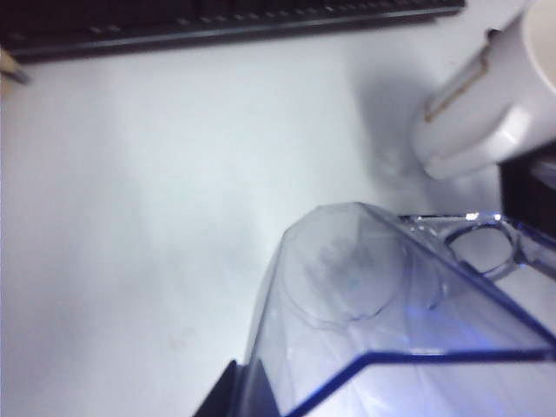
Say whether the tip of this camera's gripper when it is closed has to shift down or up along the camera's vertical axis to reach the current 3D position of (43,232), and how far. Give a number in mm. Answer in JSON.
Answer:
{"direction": "up", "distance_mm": 24}

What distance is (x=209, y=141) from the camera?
278 mm

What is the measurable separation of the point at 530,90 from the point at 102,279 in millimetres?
268

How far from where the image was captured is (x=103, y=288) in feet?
0.767

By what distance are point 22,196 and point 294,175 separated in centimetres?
17.2

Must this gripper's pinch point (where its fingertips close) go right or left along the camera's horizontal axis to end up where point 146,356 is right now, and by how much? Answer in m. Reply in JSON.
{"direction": "left", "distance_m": 0.072}

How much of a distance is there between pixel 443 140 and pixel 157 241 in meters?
0.213

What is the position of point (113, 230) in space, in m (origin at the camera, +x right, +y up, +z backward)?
(-0.106, -0.013, -0.244)

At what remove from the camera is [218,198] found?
0.881 ft

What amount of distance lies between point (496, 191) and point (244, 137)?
22.2 cm

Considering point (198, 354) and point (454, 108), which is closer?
point (198, 354)

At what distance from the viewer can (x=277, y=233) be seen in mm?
274

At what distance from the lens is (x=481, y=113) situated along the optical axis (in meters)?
0.252

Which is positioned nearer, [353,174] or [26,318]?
[26,318]

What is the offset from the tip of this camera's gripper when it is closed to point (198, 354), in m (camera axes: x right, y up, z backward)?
(-0.043, -0.049, -0.144)

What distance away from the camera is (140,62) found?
0.916 feet

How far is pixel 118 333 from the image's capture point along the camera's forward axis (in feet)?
0.754

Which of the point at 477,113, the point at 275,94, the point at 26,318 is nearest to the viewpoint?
the point at 26,318

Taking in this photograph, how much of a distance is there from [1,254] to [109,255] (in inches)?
2.22

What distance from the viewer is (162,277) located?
245mm

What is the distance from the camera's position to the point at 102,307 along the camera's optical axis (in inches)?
9.10

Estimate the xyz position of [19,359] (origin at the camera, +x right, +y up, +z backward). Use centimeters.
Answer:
(-14.3, -8.1, -21.3)

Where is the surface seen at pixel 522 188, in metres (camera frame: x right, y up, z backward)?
(0.209, 0.018, -0.350)

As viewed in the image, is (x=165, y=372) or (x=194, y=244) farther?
(x=194, y=244)

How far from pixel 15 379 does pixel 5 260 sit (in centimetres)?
6.5

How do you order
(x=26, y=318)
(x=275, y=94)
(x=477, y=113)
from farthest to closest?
(x=275, y=94)
(x=477, y=113)
(x=26, y=318)

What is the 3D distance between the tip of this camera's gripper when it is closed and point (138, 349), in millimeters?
161
